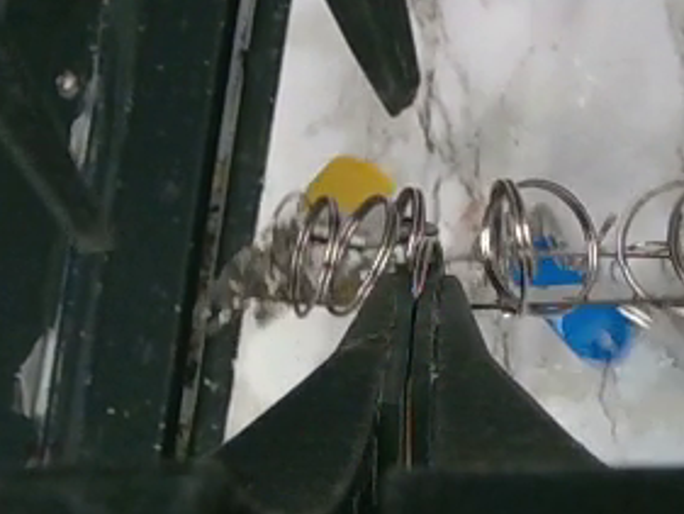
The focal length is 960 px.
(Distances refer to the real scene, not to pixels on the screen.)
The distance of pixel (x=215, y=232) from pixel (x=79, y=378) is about 0.09m.
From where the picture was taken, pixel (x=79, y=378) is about 0.43m away.
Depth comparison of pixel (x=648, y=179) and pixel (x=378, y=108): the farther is pixel (x=378, y=108).
